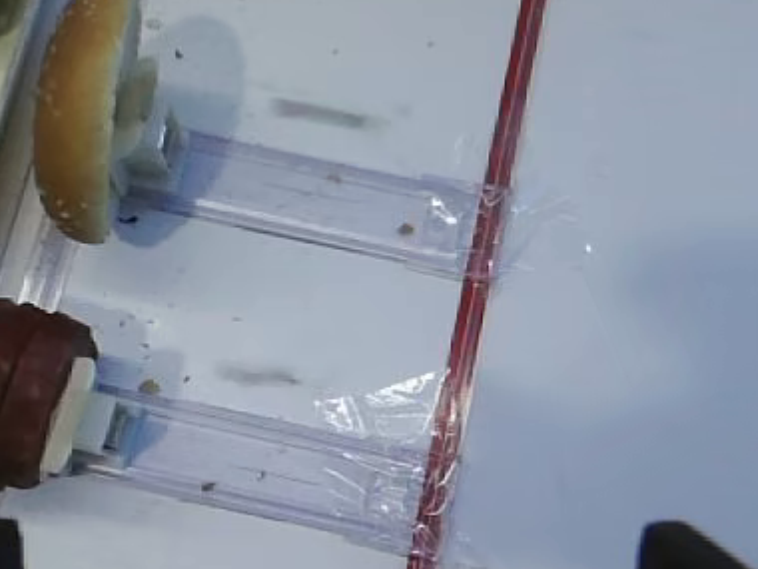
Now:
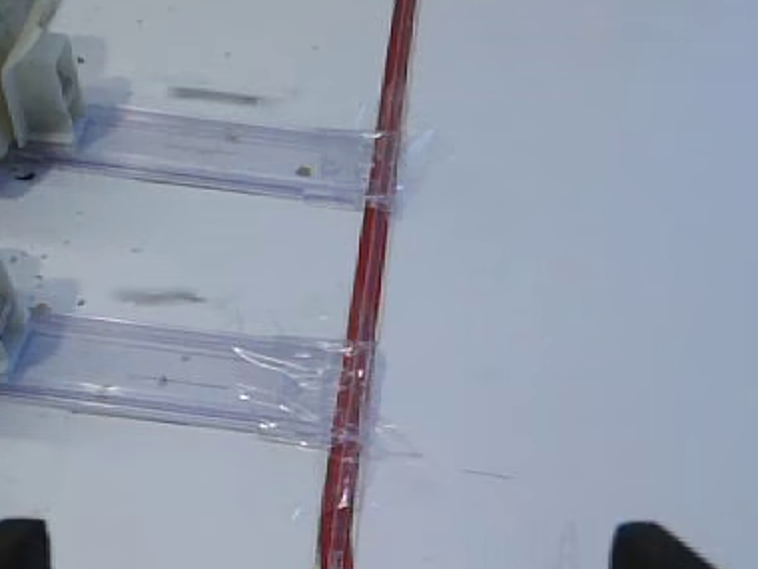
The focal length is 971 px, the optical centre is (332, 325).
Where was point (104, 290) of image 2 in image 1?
[207, 365]
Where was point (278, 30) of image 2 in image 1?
[391, 19]
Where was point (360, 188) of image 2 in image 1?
[461, 260]
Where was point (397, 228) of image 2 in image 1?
[495, 302]
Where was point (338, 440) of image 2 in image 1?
[416, 548]
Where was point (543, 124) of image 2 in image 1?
[666, 171]
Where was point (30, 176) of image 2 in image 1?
[133, 219]
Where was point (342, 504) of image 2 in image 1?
out of view
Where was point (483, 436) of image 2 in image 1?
[550, 552]
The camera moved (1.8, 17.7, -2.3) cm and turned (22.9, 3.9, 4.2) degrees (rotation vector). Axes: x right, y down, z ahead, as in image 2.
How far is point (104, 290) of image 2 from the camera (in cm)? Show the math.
Same point in image 1: (207, 365)
Lens distortion: small
With the camera's turn undone = (207, 365) rotated by (-22.9, -3.9, -4.2) degrees = (140, 799)
Shift in y = 799 - 290 = 509 px
Pixels from centre = 799 - 325 = 474 px
Depth = (focal length * move down - pixels from centre * move ahead) / shift = (971 * 17.7 - 474 * (-2.3)) / 509 = (17186.7 - (-1090.2)) / 509 = 18276.9 / 509 = 35.9 cm
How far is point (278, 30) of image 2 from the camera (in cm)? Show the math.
Same point in image 1: (391, 19)
Lens distortion: small
With the camera's turn undone = (391, 19) rotated by (-22.9, -3.9, -4.2) degrees = (315, 416)
Shift in y = 416 - 30 = 386 px
Pixels from centre = 416 - 325 = 91 px
Depth = (focal length * move down - pixels from centre * move ahead) / shift = (971 * 17.7 - 91 * (-2.3)) / 386 = (17186.7 - (-209.3)) / 386 = 17396 / 386 = 45.1 cm
